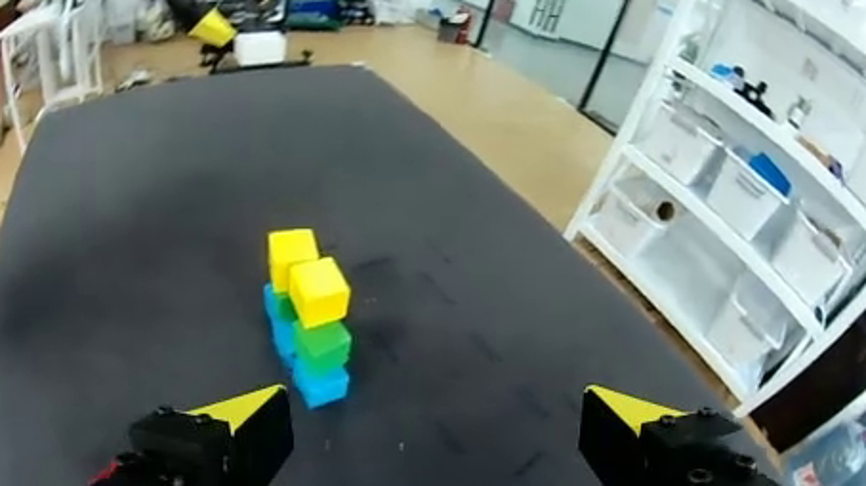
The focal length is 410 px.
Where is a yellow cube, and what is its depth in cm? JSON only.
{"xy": [317, 283], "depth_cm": 24.2}
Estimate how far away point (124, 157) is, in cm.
38.9
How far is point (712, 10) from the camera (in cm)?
123.0
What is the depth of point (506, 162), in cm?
222.6
